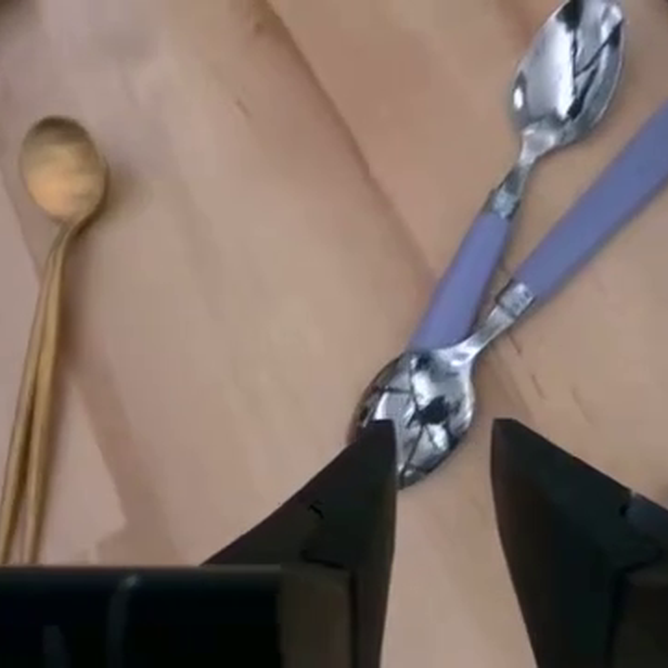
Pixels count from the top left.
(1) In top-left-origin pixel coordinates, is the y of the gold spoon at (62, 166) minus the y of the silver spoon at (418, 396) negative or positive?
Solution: Negative
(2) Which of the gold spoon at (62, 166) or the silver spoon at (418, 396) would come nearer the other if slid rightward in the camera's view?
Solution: The gold spoon
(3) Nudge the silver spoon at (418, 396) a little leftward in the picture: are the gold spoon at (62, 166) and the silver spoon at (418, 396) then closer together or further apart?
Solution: Closer together
